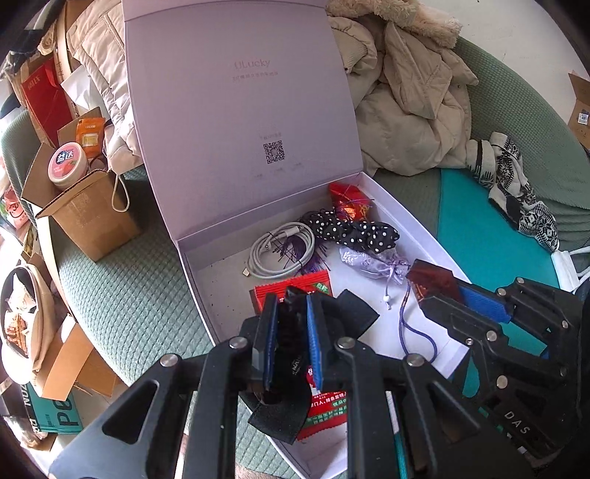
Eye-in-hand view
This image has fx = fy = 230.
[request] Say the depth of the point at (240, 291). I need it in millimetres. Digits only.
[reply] 256
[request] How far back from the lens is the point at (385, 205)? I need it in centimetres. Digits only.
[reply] 29.6
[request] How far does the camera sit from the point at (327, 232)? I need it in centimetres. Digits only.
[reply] 27.0
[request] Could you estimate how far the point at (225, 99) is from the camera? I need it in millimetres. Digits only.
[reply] 192
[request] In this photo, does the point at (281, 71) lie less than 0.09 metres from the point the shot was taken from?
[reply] No.
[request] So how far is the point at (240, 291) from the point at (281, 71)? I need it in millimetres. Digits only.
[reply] 260
